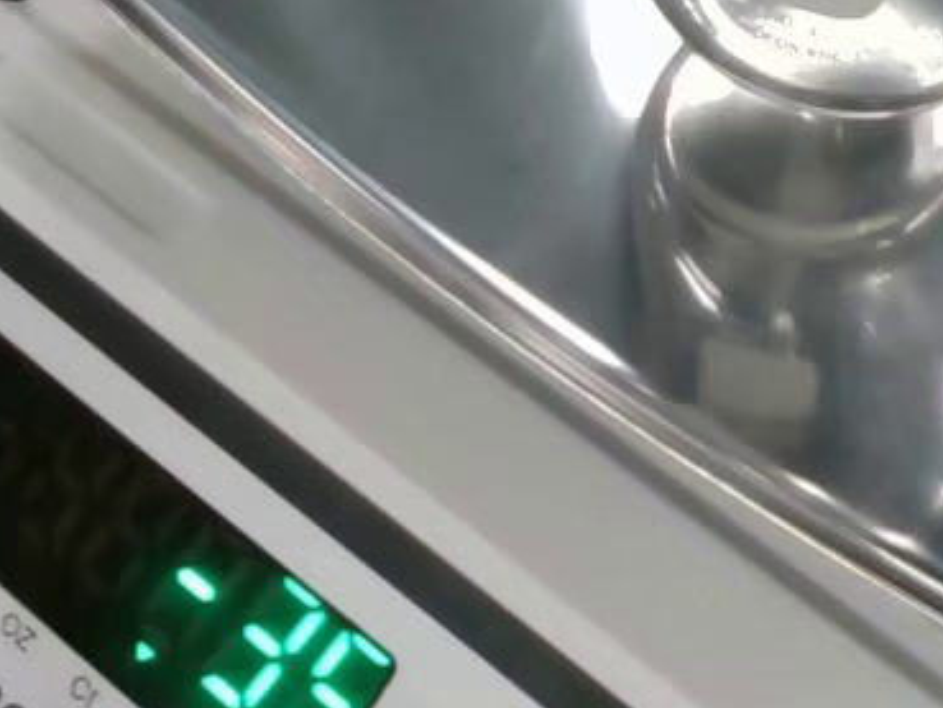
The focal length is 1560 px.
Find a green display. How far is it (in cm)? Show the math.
Location: (141, 578)
Endpoints: (69, 643), (194, 493)
Apparent size = sqrt((194 - 69)^2 + (643 - 493)^2) = 195 px
Physical size ≈ 2.5 cm
Depth = focal length * physical size / apparent size = 1560 * 2.5 / 195 = 20.0 cm
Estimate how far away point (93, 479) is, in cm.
19.5
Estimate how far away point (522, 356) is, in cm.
16.6
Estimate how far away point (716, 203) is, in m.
0.177
